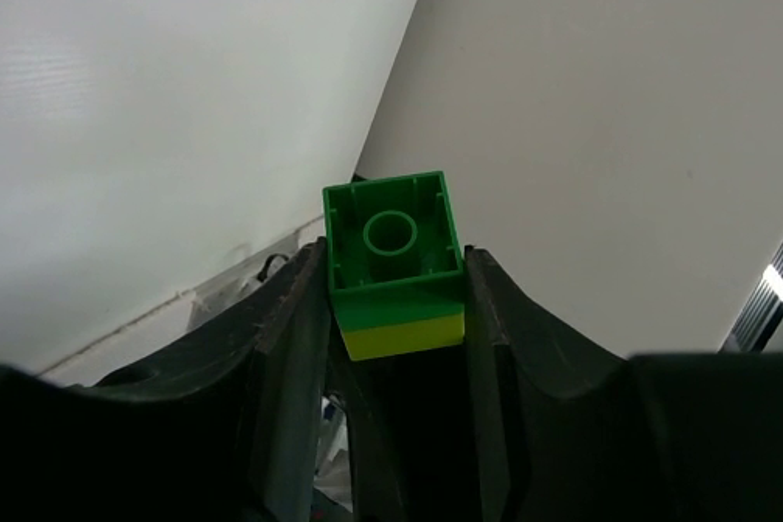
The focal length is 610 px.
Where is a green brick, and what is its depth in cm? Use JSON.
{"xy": [396, 269], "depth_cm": 14.6}
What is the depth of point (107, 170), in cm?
38.4
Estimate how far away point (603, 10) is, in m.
0.779
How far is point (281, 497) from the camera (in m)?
0.093
